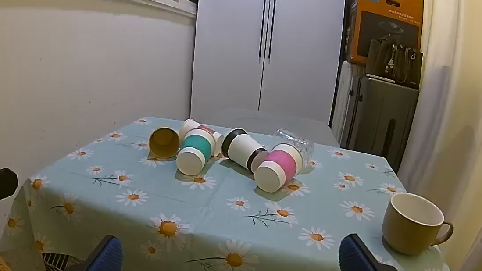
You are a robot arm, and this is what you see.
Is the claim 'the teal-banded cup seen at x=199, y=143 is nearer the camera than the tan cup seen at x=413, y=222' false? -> Yes
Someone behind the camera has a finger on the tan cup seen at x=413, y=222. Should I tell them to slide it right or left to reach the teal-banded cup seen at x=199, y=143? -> Left
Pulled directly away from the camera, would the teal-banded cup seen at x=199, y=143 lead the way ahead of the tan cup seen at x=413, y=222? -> Yes
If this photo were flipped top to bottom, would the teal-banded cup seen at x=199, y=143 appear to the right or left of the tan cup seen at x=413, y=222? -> Left
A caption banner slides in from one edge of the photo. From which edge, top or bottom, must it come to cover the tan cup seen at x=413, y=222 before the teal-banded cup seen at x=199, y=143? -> Bottom
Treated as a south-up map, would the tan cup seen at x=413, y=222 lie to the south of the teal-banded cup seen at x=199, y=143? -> No
